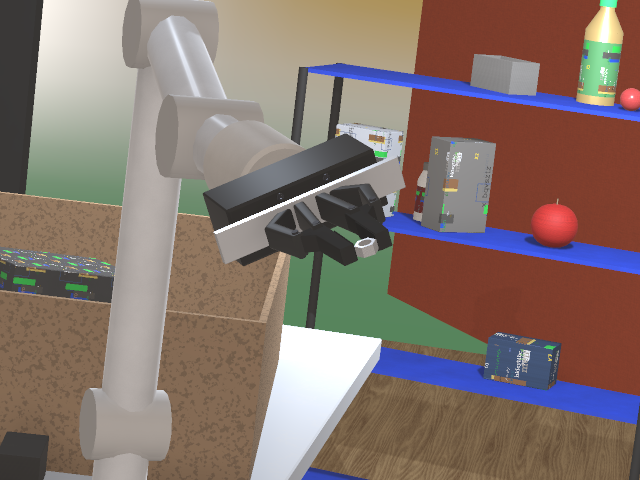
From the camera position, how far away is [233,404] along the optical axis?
2087 mm

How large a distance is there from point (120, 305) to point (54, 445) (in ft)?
1.05

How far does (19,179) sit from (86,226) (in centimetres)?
242.7

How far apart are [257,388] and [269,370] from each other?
0.28 metres

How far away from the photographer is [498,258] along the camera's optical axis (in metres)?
6.84

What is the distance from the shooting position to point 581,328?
637.9 cm

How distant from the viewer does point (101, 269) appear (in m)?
2.40

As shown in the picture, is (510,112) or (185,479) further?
(510,112)

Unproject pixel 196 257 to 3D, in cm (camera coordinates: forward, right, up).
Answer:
(266.8, -15.1, -2.1)

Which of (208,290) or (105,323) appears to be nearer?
(105,323)

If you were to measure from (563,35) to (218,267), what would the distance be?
4.01m

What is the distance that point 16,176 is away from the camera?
5.05 metres

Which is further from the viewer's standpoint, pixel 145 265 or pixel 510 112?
pixel 510 112

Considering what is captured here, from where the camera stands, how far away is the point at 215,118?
1.57 m

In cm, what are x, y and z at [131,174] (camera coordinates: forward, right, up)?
(180.7, -15.6, 5.4)

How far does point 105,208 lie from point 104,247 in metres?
0.05

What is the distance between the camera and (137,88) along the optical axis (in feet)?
5.89

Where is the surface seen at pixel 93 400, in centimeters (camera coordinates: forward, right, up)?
(184.1, -19.2, -13.6)

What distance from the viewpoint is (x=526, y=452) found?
5582 millimetres

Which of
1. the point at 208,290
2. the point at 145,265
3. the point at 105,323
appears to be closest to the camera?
the point at 145,265

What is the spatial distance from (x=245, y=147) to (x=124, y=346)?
0.40 metres

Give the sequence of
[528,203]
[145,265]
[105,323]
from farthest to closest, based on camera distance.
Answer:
[528,203]
[105,323]
[145,265]

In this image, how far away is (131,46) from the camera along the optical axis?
5.854 feet
